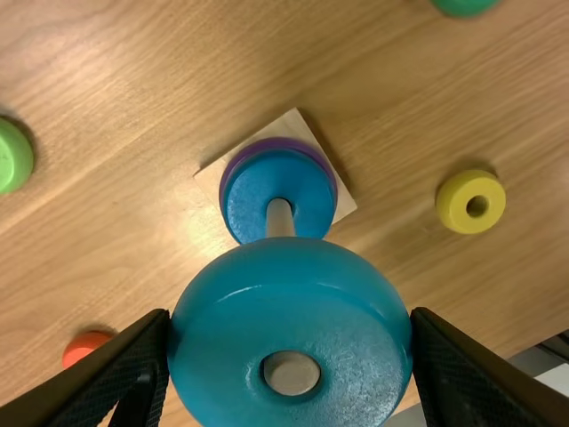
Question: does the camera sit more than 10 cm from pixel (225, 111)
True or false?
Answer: True

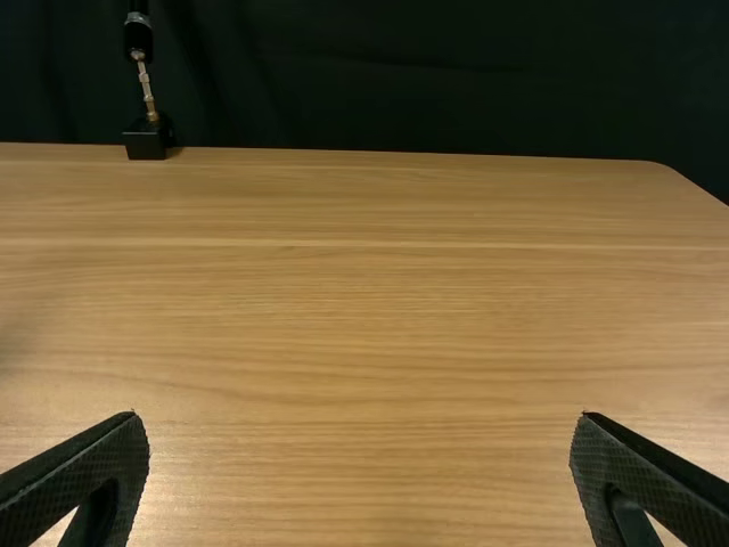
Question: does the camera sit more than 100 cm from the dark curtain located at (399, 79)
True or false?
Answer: False

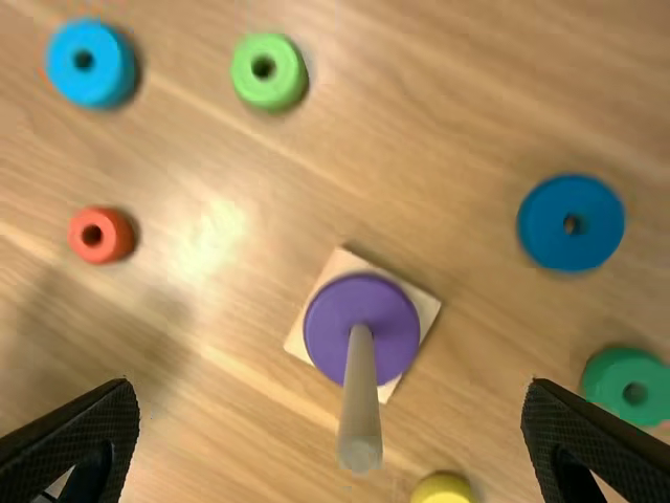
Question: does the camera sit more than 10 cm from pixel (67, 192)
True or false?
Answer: True

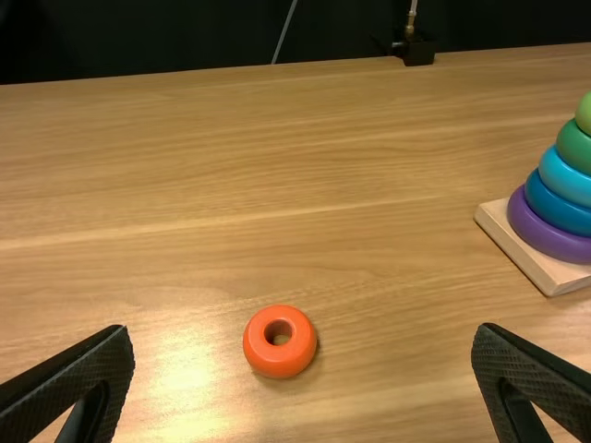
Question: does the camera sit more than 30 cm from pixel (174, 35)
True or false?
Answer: True

